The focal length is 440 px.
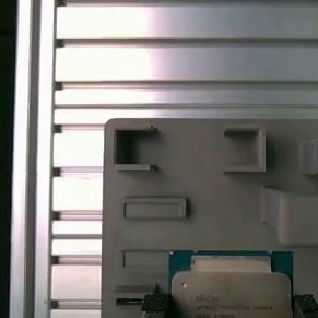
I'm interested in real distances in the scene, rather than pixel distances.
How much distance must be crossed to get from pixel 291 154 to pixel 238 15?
0.138 m

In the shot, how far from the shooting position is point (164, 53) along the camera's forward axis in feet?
1.317

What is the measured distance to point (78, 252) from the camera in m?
0.407

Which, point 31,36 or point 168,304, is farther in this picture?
point 31,36

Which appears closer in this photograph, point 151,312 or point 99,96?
point 151,312

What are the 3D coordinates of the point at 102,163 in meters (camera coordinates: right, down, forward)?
(-0.051, 0.004, 0.406)

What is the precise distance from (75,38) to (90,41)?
13 millimetres

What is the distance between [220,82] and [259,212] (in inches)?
4.88

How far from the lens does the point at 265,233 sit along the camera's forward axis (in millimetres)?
382

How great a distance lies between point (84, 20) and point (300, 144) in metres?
0.231

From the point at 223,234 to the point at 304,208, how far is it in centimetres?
14.9

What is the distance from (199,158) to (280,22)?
0.484 ft

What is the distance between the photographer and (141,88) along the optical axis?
15.94 inches

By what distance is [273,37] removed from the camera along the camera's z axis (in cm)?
39.1

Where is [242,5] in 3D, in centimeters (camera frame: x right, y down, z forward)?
(7.8, -14.3, 39.5)

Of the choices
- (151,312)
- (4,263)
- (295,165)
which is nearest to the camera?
(151,312)

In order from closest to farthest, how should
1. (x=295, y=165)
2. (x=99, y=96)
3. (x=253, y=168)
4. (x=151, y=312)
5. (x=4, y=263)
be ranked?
1. (x=151, y=312)
2. (x=253, y=168)
3. (x=295, y=165)
4. (x=99, y=96)
5. (x=4, y=263)

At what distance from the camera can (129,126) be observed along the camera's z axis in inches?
14.23

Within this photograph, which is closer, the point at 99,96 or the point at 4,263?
the point at 99,96

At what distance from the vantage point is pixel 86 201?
40.7 centimetres

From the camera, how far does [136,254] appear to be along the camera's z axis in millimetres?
385

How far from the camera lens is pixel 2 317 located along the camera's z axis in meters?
1.263

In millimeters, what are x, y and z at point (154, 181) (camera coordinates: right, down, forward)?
(-3, 20, 393)
